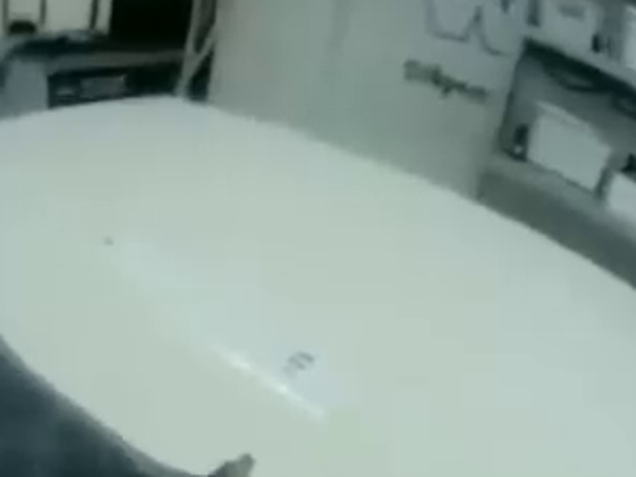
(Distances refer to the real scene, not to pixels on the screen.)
### distance the spot at [393, 117] and the spot at [149, 58]
1.392 m

### What is the true 3D distance from the spot at [399, 325] to the spot at [128, 270]?
0.222 m

### The spot at [393, 117] or the spot at [302, 450], farther from camera?
the spot at [393, 117]

### Which one is more distant from the lens: the spot at [473, 174] or the spot at [128, 270]?
the spot at [473, 174]

### Given the spot at [30, 454] and the spot at [399, 325], return the one farther from the camera.
the spot at [399, 325]

### Could you check if the spot at [149, 58] is closer to the camera than 1 m? Answer yes or no.
no

